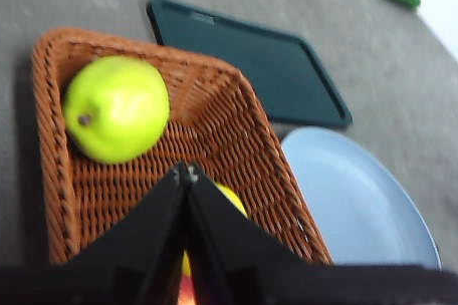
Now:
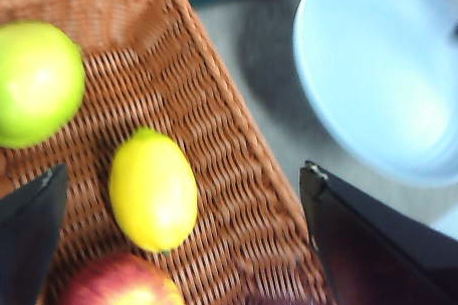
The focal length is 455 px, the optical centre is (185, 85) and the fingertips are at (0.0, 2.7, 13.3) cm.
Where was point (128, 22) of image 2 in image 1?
[198, 99]
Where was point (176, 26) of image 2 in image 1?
[241, 110]
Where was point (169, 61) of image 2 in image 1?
[228, 142]
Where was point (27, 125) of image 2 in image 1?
[120, 134]
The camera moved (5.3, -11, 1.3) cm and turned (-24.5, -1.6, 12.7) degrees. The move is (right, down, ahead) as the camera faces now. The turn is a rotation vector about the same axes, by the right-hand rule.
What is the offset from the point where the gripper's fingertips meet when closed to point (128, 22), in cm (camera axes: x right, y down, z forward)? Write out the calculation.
Match in image 1: (198, 99)
Lens distortion: small
Without the rotation = (198, 99) rotated by (24.5, 1.6, -12.7) degrees = (192, -109)
Parallax in y = -109 - 22 = -131 px
Pixels from centre = -109 - 85 = -194 px
Depth = (focal length × move down - pixels from centre × move ahead) / parallax = (455 × (-11) - (-194) × 1.3) / (-131) = (-5005 - (-252.2)) / (-131) = -4752.8 / (-131) = 36.3 cm
Right of the camera = (x - centre x) × depth / focal length = (128 - 185) × 36.3 / 455 = -4.5 cm
Down from the camera = (y - centre y) × depth / focal length = (22 - 85) × 36.3 / 455 = -5.0 cm
From the fingertips = (right, down, depth) - fingertips = (-4.5, -5.0, 36.3) - (0.0, 2.7, 13.3) = (-4.5, -7.7, 23.0) cm
Between the fingers? no
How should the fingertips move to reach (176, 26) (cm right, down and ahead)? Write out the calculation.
Match in image 1: (241, 110)
Lens distortion: small
Without the rotation = (241, 110) rotated by (24.5, 1.6, -12.7) degrees = (240, -108)
Parallax in y = -108 - 26 = -134 px
Pixels from centre = -108 - 85 = -193 px
Depth = (focal length × move down - pixels from centre × move ahead) / parallax = (455 × (-11) - (-193) × 1.3) / (-134) = (-5005 - (-250.9)) / (-134) = -4754.1 / (-134) = 35.5 cm
Right of the camera = (x - centre x) × depth / focal length = (176 - 185) × 35.5 / 455 = -0.7 cm
Down from the camera = (y - centre y) × depth / focal length = (26 - 85) × 35.5 / 455 = -4.6 cm
From the fingertips = (right, down, depth) - fingertips = (-0.7, -4.6, 35.5) - (0.0, 2.7, 13.3) = (-0.7, -7.3, 22.2) cm
Between the fingers? no
